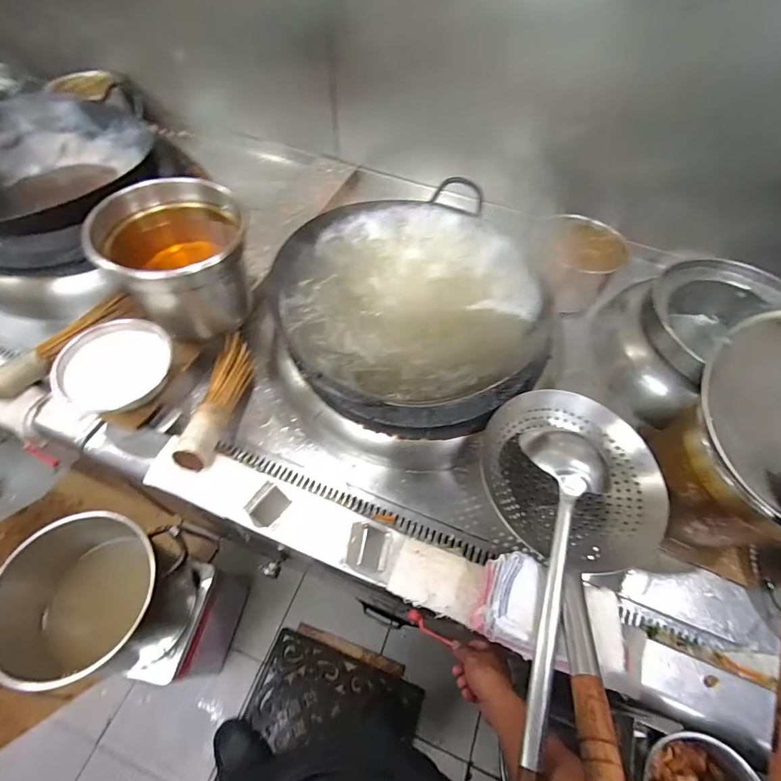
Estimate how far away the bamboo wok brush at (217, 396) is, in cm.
68.3
